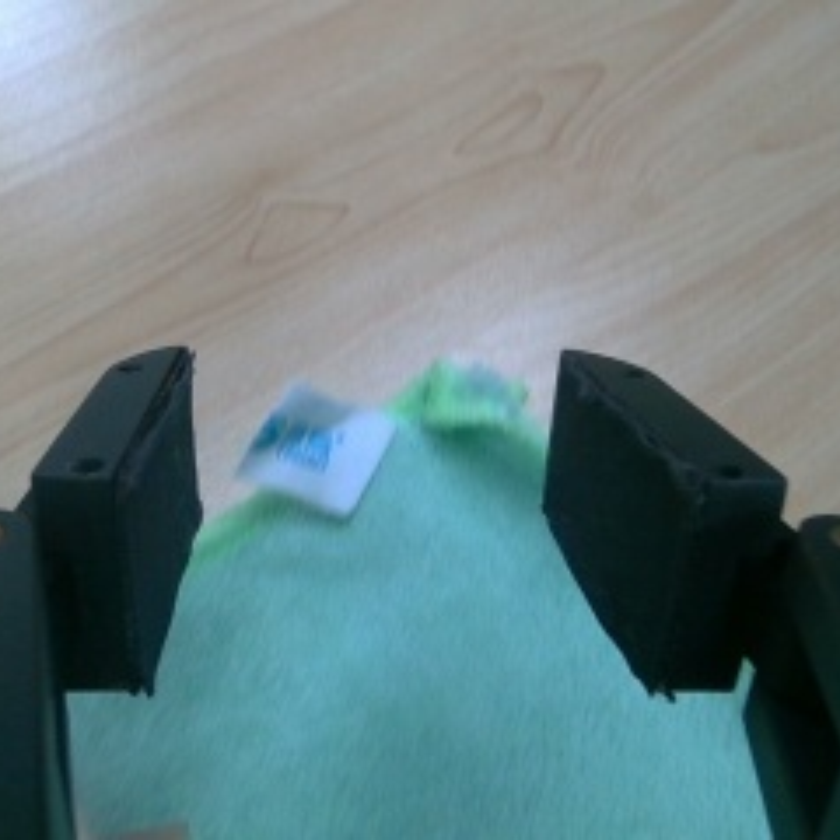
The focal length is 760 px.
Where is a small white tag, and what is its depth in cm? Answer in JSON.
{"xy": [316, 446], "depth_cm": 16.7}
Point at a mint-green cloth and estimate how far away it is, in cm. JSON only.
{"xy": [400, 698], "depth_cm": 14.7}
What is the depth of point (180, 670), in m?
0.146
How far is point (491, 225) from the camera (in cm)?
19.8
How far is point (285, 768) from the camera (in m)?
0.140
